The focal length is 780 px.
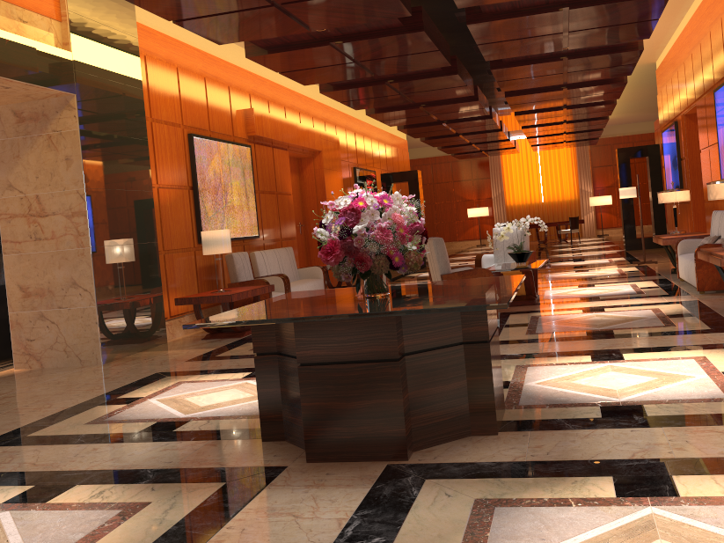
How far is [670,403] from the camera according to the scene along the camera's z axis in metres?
4.36

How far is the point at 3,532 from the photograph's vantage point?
3.37m

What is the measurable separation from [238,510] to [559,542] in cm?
136

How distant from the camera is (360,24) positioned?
8488 mm

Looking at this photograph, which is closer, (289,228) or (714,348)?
(714,348)

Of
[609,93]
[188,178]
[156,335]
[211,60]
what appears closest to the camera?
[156,335]

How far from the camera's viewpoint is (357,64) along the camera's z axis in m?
10.2

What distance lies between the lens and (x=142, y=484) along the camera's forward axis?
152 inches

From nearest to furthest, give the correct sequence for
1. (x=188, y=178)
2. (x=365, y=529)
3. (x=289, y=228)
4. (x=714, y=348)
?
(x=365, y=529) < (x=714, y=348) < (x=188, y=178) < (x=289, y=228)

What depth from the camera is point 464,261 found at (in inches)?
810

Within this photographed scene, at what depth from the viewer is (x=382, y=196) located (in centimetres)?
425

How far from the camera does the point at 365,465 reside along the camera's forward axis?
3.78 metres

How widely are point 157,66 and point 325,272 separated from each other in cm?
534

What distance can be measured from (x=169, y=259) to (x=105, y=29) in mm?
2751

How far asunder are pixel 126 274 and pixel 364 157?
37.7 feet

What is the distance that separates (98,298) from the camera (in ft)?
26.3

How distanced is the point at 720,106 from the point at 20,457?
935cm

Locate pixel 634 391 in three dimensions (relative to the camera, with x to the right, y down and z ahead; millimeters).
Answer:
(1659, 727, 4727)

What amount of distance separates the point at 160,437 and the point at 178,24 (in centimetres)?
446

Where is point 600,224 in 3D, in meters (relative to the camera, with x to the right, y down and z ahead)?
(9.23, -1.80, 29.88)

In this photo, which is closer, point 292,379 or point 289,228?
point 292,379

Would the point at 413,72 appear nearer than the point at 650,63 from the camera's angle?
Yes

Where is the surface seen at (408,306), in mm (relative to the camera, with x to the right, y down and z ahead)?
(223, 167, 3728)
